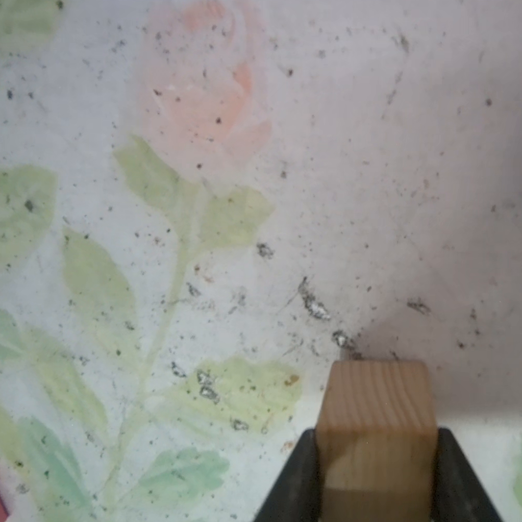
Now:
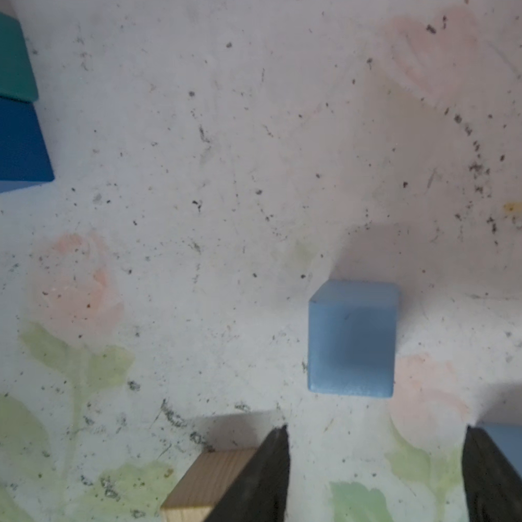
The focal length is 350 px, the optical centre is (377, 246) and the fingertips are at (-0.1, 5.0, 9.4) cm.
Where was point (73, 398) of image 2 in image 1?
[177, 255]
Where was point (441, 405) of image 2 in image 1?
out of view
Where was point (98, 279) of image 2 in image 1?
[239, 79]
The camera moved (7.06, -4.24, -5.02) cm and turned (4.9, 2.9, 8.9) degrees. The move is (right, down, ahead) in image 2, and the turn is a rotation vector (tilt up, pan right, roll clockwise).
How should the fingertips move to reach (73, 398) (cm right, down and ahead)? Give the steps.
Match in image 1: (177, 255)
Lens distortion: small
Corrected for the turn = (177, 255) rotated by (-4.9, -2.9, -8.9) degrees = (157, 319)
Disparity in x = 157 - 73 = 84 px
Pixels from centre = 157 - 377 = -220 px
Depth = (focal length * move right - pixels from centre * move ahead) / disparity = (350 * 7.06 - (-220) * (-5.02)) / 84 = (2471 - 1104.4) / 84 = 1366.6 / 84 = 16.3 cm
Right of the camera ~ -14.1 cm
Down from the camera ~ 6.6 cm
From the fingertips = (right, down, depth) - fingertips = (-14.1, 6.6, 16.3) - (-0.1, 5.0, 9.4) = (-14.0, 1.6, 6.9) cm
Between the fingers? no
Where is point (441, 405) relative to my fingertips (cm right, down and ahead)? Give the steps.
Match in image 1: out of view, so can't triangulate
Depth by eye ~ 14.9 cm
Right of the camera ~ 2.7 cm
Down from the camera ~ 6.3 cm
From the fingertips = (right, down, depth) - fingertips = (2.7, 6.3, 14.9) - (-0.1, 5.0, 9.4) = (2.8, 1.3, 5.5) cm
Between the fingers? no
